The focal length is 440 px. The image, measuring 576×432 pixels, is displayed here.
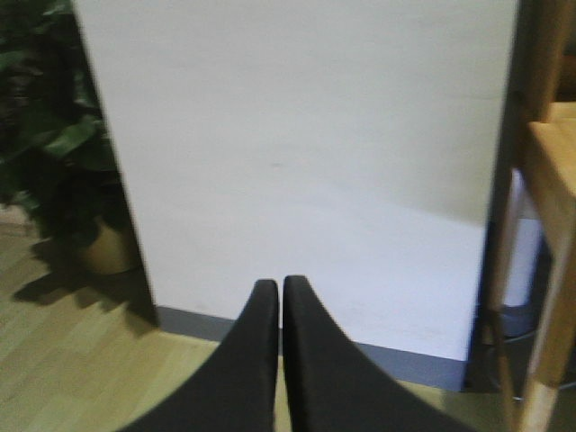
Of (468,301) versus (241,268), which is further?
(241,268)

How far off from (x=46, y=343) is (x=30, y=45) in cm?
93.1

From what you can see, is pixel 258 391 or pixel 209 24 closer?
pixel 258 391

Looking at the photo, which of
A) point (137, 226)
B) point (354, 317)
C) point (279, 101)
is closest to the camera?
point (279, 101)

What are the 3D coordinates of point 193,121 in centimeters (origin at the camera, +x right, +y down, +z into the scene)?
(-20.0, -17.7, 104.8)

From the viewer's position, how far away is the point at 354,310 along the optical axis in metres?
1.17

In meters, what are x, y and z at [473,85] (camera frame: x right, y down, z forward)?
(0.358, -0.204, 0.824)

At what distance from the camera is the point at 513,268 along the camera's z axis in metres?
1.20

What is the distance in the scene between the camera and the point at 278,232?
3.674 feet

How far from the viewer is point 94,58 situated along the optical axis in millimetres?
1058

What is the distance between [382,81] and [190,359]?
0.98 metres

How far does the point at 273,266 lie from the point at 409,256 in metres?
0.35

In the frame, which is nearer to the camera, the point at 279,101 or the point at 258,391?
the point at 258,391

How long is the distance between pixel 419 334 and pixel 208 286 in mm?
594

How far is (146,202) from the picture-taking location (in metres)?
1.22

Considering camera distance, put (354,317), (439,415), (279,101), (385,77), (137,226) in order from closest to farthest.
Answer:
(439,415), (385,77), (279,101), (354,317), (137,226)

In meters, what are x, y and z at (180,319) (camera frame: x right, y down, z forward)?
(-0.310, 0.386, 1.417)

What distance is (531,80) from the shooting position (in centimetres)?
93.8

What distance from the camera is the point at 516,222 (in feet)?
3.64

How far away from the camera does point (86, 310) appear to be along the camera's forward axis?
158.4 cm

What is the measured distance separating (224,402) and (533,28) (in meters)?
1.10

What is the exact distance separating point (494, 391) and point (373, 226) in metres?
0.61

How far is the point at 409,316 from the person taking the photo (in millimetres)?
1121
